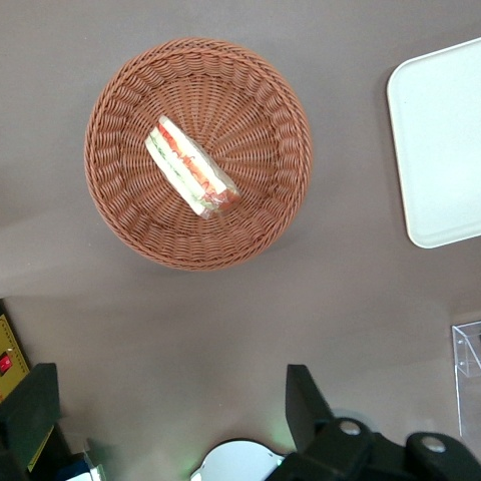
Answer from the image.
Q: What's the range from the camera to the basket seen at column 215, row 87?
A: It's roughly 51.0 centimetres from the lens.
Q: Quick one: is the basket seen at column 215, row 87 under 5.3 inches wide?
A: no
